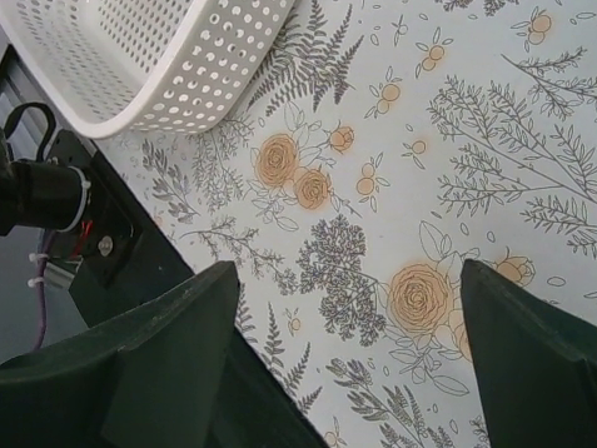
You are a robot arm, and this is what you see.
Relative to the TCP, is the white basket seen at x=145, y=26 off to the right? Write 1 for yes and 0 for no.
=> 0
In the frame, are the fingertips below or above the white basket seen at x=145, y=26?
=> below
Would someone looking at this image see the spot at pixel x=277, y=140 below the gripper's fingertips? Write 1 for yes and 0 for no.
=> 0
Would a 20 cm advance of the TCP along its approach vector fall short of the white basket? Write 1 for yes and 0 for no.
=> 1
